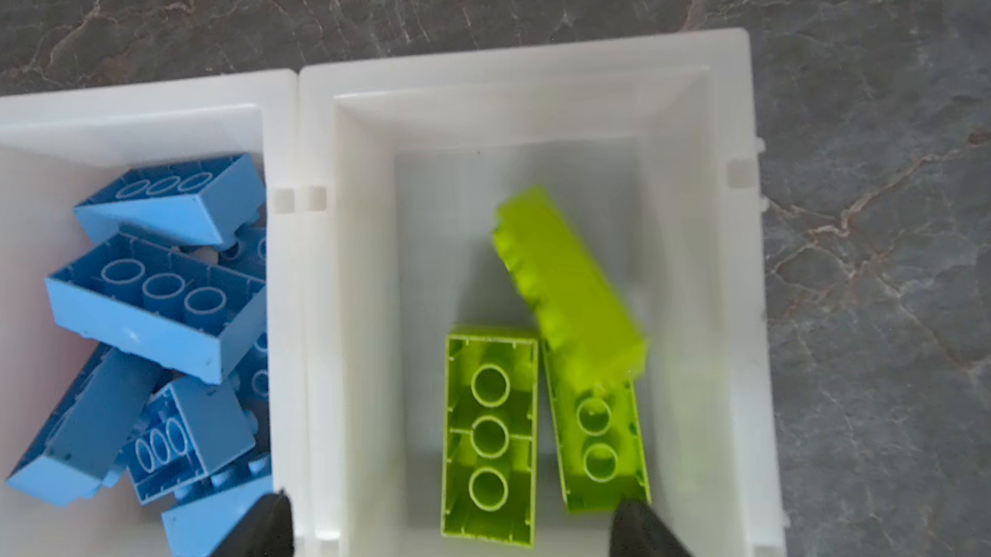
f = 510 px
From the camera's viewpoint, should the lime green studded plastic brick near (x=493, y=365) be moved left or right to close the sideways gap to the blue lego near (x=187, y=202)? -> Left.
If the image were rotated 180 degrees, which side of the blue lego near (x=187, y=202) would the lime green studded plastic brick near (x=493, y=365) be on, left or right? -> Left.
